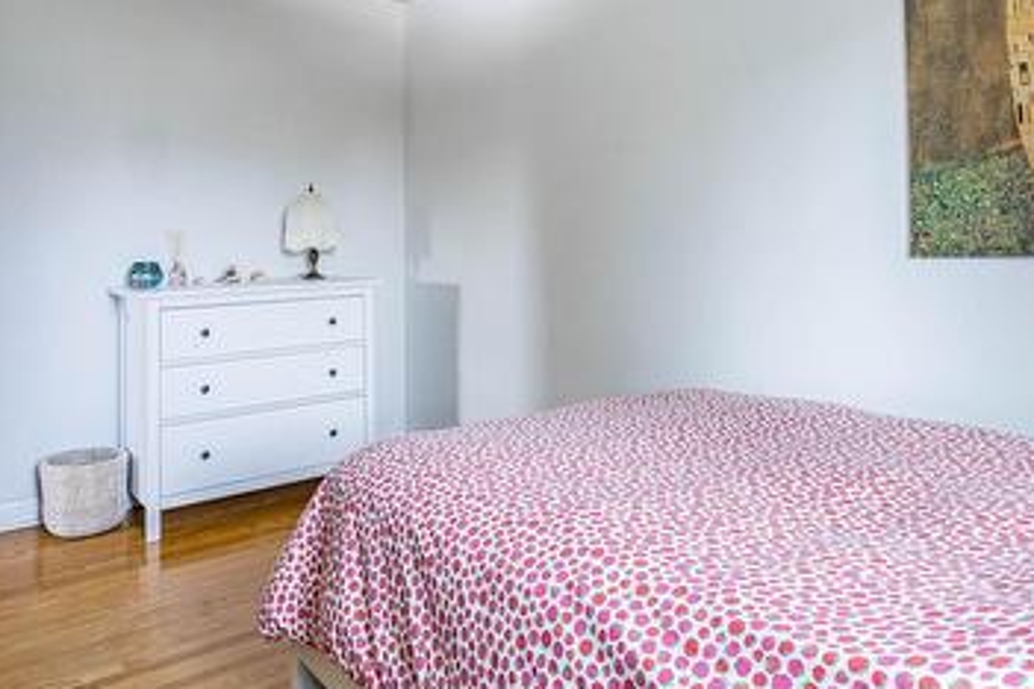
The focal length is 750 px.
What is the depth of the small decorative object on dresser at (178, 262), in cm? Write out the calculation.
Edges: (179, 230), (179, 287)
Real size: about 25.4 cm
Size in the image = 287 - 230 = 57 px
Distance from the camera = focal length * real size / size in the image = 750 * 25.4 / 57 = 334.2 cm
